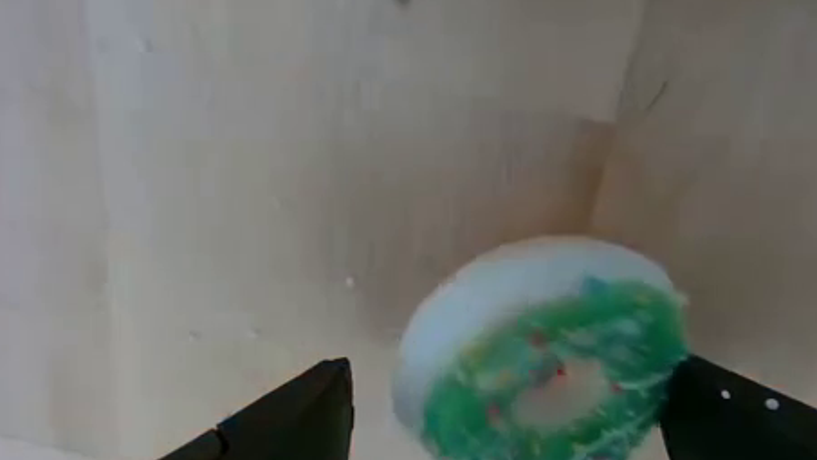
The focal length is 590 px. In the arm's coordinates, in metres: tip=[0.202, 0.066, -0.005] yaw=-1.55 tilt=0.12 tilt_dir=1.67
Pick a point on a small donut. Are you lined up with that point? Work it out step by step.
Small donut: pixel (541, 361)
Spot straight below the gripper: (500, 369)
Error right in the image ≈ 0.006 m
Error up in the image ≈ 0.011 m
Image right, in the arm's axes = (cos(yaw), sin(yaw)) = (cos(-1.55), sin(-1.55)) = (0.021, -1.000)
Image up, in the arm's axes = (-sin(yaw), cos(yaw)) = (1.000, 0.021)
Move = error right · image right + error up · image up = 0.006 · (0.021, -1.000) + 0.011 · (1.000, 0.021) = (0.011, -0.006) m
New position = tip + move = (0.202, 0.066) + (0.011, -0.006) = (0.213, 0.060) m
Distance to move = √(0.011² + (-0.006)²) = 0.013 m
Lined up (within 0.02 m)? 0.013 < 0.02, so yes
